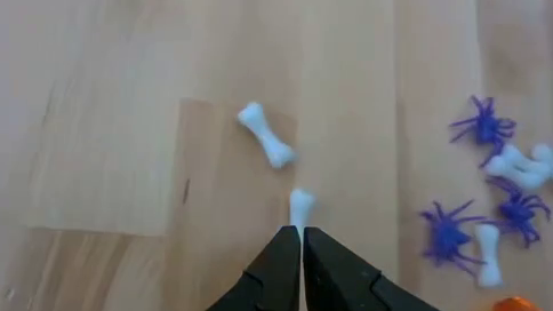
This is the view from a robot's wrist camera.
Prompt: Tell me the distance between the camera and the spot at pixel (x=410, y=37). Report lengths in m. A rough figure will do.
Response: About 0.17 m

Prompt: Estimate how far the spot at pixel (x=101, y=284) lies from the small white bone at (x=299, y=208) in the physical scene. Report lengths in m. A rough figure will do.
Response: About 0.07 m

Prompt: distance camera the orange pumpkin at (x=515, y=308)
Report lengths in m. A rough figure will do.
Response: About 0.14 m

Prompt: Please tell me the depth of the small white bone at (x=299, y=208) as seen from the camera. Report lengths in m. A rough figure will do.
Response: About 0.13 m

